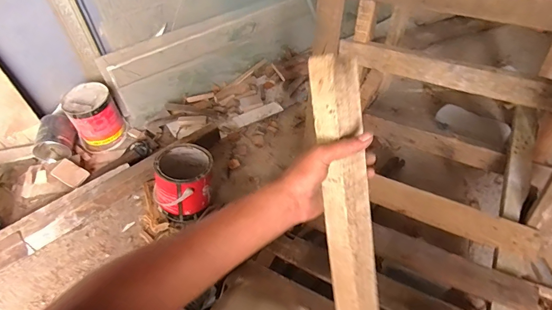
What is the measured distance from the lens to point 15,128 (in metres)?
1.181

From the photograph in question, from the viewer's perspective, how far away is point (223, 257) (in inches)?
14.78

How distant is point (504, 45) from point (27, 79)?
1837 mm

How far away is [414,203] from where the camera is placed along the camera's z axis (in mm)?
823

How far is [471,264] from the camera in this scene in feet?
2.381

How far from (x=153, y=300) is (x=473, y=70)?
0.808 meters

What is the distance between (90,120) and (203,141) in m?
0.368

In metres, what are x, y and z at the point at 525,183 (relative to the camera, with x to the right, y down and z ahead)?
(0.552, 0.064, 0.799)

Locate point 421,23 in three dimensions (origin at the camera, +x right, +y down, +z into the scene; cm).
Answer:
(65.2, -58.8, 161.6)

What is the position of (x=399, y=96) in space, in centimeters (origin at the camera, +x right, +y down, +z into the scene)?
(44.7, -21.1, 130.8)

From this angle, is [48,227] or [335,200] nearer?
[335,200]

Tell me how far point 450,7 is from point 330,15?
273mm

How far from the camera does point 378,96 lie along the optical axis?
1295 mm

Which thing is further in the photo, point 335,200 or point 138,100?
point 138,100

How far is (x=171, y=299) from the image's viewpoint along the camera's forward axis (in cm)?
35.5

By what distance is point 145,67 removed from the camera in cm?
130.5

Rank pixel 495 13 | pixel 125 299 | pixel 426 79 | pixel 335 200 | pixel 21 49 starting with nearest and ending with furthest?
pixel 125 299 → pixel 335 200 → pixel 495 13 → pixel 426 79 → pixel 21 49

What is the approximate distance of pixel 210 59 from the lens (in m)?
1.391

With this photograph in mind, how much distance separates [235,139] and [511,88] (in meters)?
0.795

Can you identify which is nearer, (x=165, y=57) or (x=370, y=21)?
(x=370, y=21)

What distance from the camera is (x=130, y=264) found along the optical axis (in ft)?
1.123

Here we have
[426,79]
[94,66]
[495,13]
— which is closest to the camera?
[495,13]

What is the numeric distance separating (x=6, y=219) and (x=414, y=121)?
131.8 centimetres
